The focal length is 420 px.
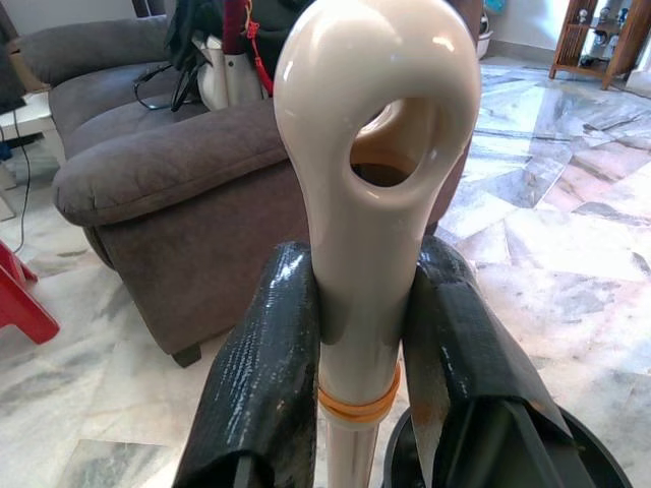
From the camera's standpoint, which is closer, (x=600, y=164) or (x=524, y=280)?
(x=524, y=280)

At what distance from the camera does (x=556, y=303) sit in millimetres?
1032

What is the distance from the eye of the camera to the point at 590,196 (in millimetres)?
1376

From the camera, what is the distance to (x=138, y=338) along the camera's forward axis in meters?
1.04

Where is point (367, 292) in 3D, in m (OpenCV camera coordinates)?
(0.007, 0.009, 0.077)

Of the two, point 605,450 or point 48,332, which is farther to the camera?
point 48,332

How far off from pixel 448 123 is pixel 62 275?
57.60 inches

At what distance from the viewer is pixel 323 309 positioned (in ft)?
0.28

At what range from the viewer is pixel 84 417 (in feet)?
2.89

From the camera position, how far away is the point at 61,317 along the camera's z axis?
44.10 inches

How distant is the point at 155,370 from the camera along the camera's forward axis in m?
0.96

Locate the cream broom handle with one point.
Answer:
[370, 184]

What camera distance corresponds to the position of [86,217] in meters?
0.63

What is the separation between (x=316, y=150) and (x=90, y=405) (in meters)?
1.05

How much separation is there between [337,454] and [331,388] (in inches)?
1.59

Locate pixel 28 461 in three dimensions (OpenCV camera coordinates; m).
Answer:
(-0.593, 0.432, 0.820)

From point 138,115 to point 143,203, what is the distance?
1.747 feet
